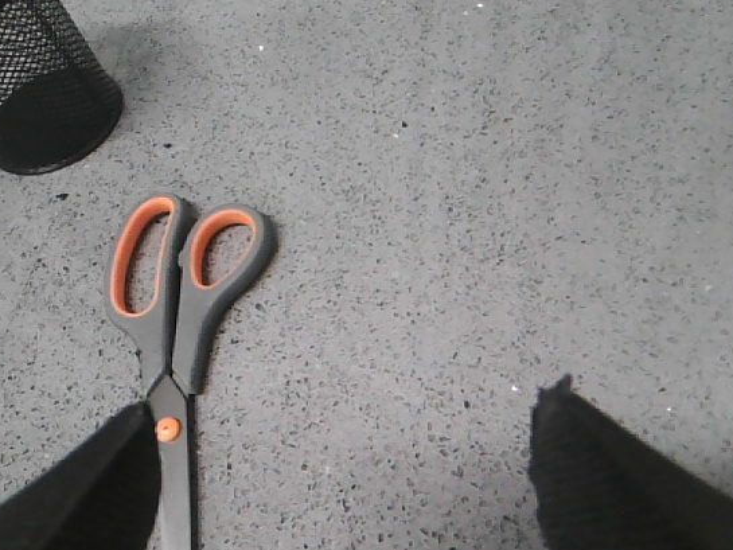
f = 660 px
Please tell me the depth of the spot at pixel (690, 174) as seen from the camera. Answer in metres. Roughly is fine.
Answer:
0.30 metres
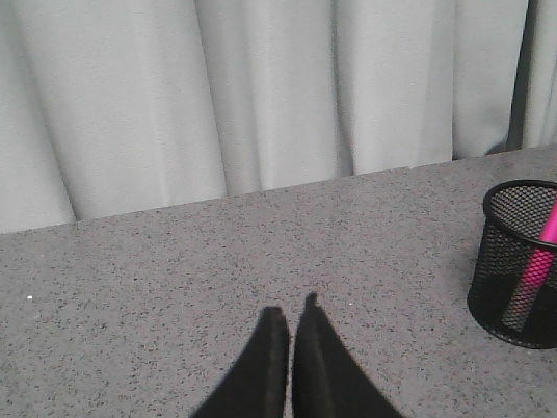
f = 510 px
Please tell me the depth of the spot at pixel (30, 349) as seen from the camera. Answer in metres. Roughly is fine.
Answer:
0.40 metres
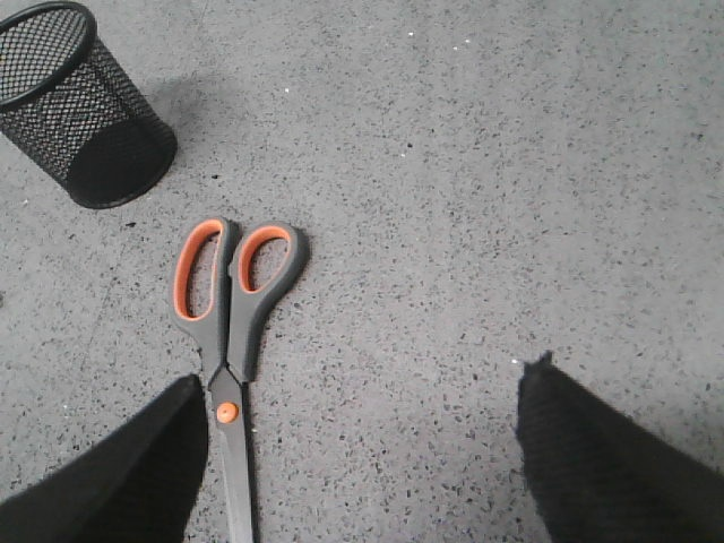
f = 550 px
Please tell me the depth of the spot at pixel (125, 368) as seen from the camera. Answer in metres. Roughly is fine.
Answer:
0.30 metres
